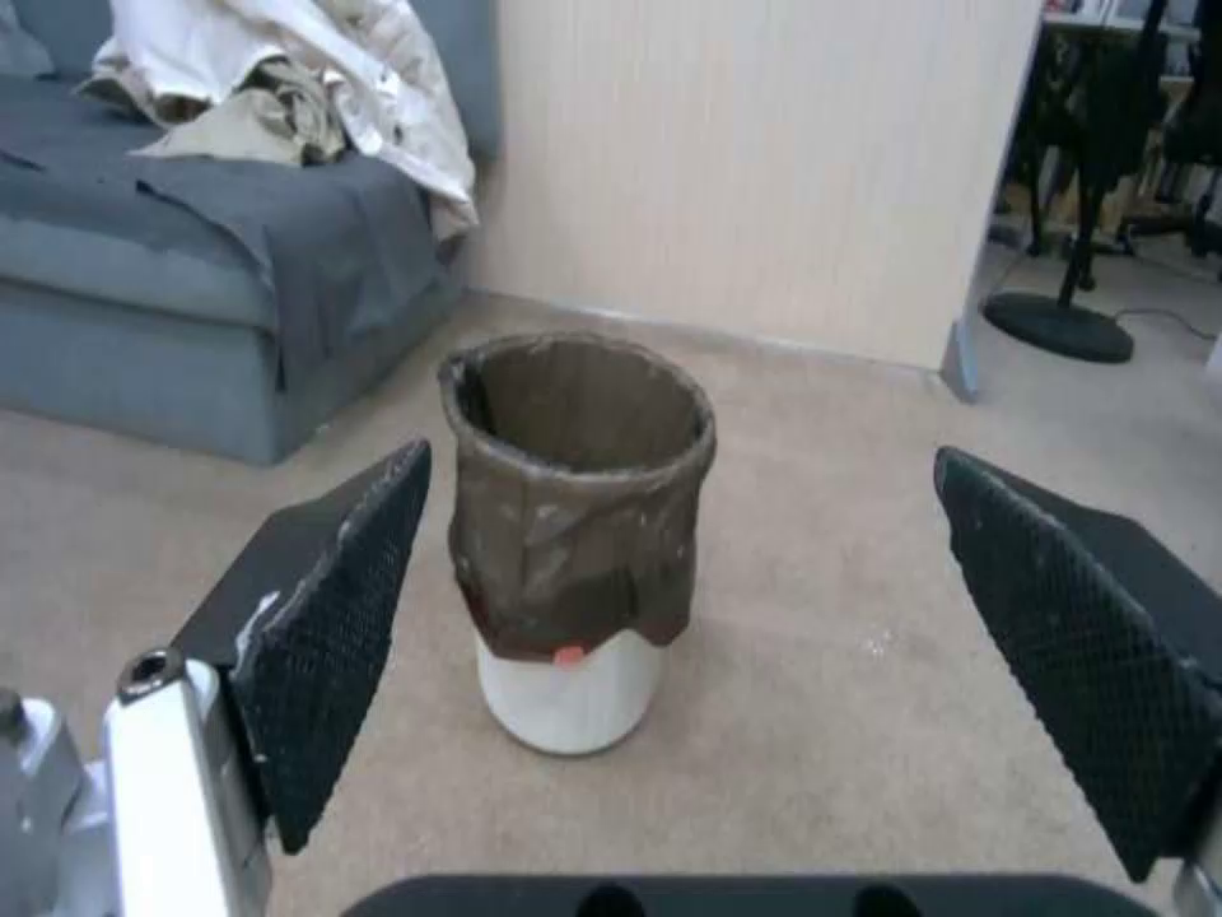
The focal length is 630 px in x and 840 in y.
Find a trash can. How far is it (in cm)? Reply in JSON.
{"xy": [575, 534], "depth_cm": 48.2}
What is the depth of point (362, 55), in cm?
107.1
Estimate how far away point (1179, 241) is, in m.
3.05
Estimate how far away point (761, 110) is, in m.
1.32
